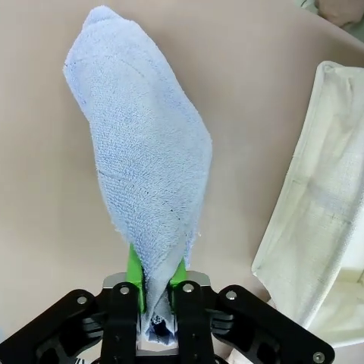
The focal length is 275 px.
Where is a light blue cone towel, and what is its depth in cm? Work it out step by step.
Position in the image: (142, 151)
Edges: (100, 186), (211, 152)
Span in the image = √((211 - 100)² + (186 - 152)²) = 116 px
Physical span ≈ 7.0 cm
Depth = focal length × physical span / span in the image = 275 × 7.0 / 116 = 16.6 cm
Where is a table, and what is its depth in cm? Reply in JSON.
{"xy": [21, 227], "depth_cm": 33.2}
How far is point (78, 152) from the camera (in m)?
0.293
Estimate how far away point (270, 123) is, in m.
0.268
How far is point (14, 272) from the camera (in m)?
0.360
